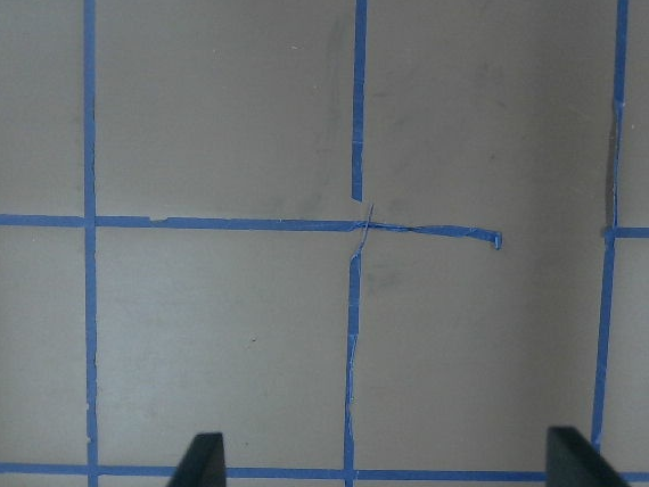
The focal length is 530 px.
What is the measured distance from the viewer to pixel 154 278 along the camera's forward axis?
0.493m

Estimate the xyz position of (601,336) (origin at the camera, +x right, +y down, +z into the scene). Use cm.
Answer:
(26.2, 8.8, 49.0)

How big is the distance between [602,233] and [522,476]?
0.800ft

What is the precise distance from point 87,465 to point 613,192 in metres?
0.556

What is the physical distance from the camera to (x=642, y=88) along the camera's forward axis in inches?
18.55

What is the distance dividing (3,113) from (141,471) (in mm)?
353

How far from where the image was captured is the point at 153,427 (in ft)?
1.653

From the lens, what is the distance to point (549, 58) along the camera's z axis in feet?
1.547

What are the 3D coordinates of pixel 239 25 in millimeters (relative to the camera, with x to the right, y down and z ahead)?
(-75, -193, 475)

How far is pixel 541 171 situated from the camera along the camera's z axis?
18.87 inches

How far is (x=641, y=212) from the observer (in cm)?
48.0

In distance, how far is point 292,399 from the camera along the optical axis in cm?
50.0

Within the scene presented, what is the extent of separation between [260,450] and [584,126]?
1.397ft

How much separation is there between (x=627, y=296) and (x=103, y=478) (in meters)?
0.526

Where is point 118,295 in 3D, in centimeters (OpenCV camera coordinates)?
(-18.9, 4.8, 49.4)

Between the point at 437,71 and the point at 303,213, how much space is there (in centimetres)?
17.6

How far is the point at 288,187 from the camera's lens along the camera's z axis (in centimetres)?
48.5

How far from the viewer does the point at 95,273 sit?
1.618 feet
